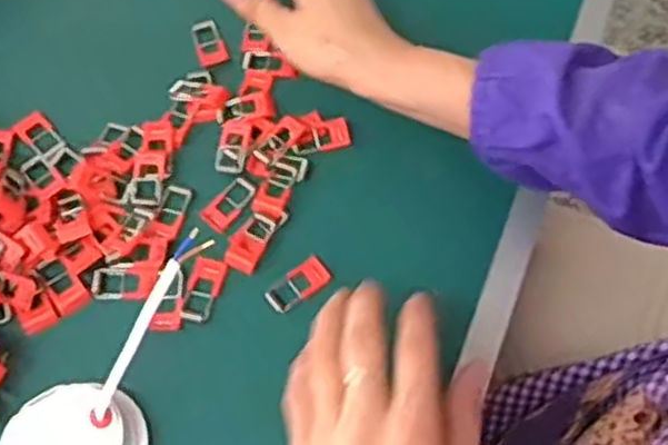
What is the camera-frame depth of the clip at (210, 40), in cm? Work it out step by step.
Opposite edges: (201, 21), (217, 65)
Physical span parallel to the image plane ~ 3.2 cm
Span in pixels = sqrt((217 - 201)**2 + (65 - 21)**2) = 47 px
Focal length ~ 800 px
Distance from the camera = focal length * physical span / span in pixels = 800 * 3.2 / 47 = 54.5 cm
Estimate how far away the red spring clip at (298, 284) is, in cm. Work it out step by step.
Opposite edges: (269, 305), (325, 265)
Physical span parallel to the image plane ~ 4.1 cm
Span in pixels = sqrt((325 - 269)**2 + (305 - 265)**2) = 69 px
Distance from the camera = focal length * physical span / span in pixels = 800 * 4.1 / 69 = 47.5 cm
